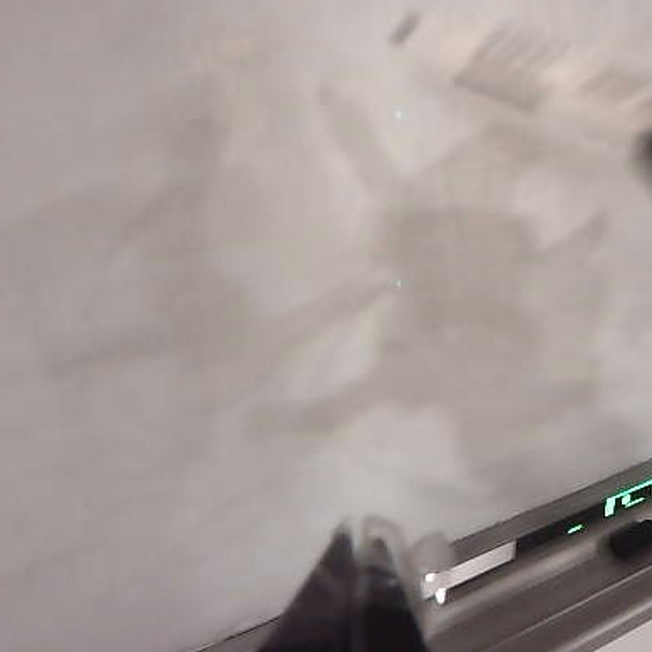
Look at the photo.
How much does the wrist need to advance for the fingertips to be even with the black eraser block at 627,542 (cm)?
28.0 cm

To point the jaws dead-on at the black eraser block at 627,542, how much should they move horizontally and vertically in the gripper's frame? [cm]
right: 13.6 cm, down: 32.4 cm

